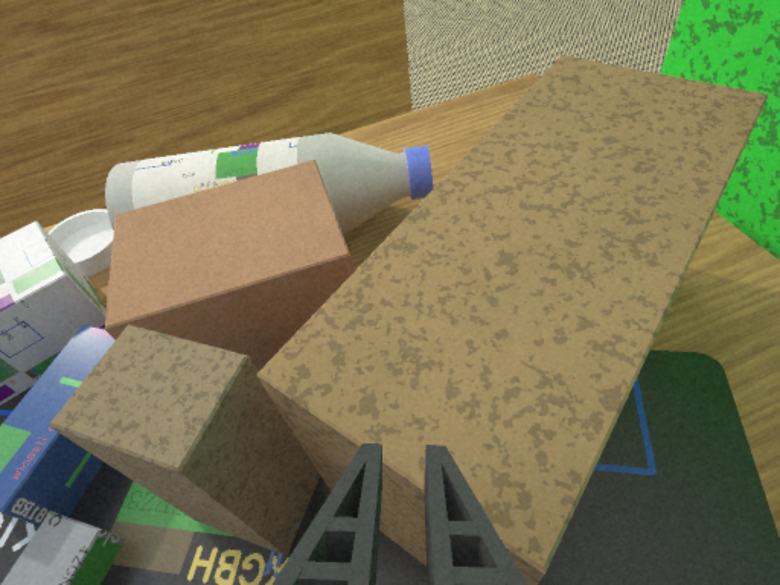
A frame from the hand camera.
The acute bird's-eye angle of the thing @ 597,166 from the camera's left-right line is 54 degrees.
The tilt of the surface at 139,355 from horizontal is 0 degrees.
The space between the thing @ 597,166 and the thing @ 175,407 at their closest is 0.3 inches.
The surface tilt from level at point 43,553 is 0 degrees.
